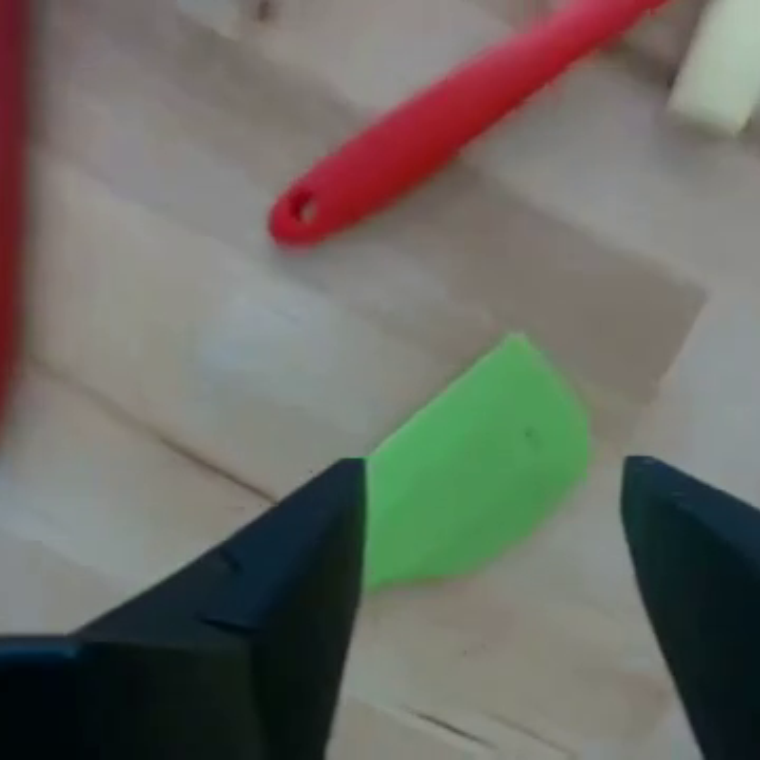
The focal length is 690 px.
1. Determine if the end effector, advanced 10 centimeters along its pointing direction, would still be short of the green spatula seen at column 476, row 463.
No
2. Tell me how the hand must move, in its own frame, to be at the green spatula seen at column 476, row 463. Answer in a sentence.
The gripper should go 0.3 centimeters left, 2.5 centimeters down and 5.6 centimeters forward.
